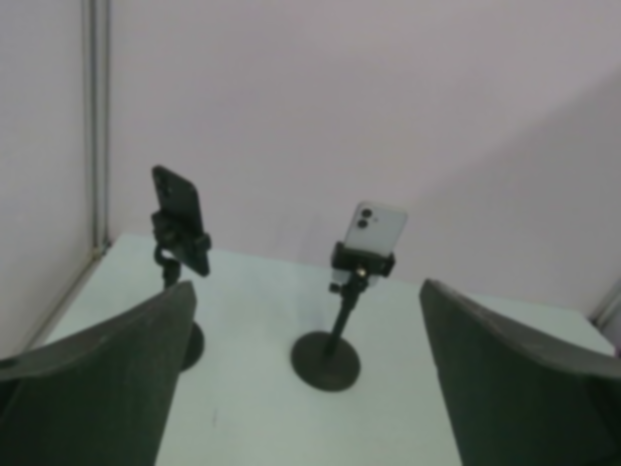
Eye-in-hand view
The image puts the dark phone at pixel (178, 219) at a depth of 0.463m.
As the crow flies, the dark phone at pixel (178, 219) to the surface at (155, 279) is 0.270m.
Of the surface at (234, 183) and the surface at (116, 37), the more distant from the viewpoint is the surface at (234, 183).
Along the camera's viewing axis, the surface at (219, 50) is 0.629m out.
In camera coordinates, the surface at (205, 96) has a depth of 0.663m.
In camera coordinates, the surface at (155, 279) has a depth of 0.686m.
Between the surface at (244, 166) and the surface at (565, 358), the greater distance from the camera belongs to the surface at (244, 166).
